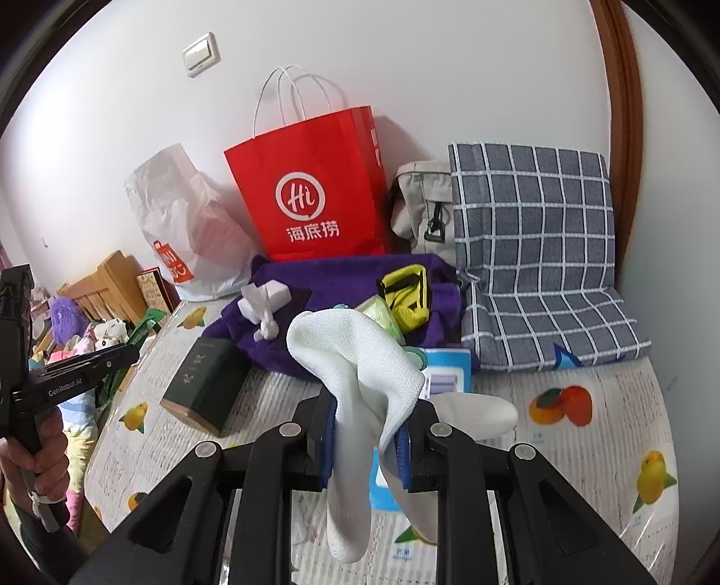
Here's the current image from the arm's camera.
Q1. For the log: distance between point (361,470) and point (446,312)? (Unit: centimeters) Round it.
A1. 27

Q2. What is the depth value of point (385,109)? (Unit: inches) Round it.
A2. 15

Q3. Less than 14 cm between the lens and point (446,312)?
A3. no

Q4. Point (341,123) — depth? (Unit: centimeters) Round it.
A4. 32

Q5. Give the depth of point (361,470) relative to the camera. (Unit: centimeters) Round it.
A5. 9

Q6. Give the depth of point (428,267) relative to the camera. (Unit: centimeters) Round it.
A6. 41

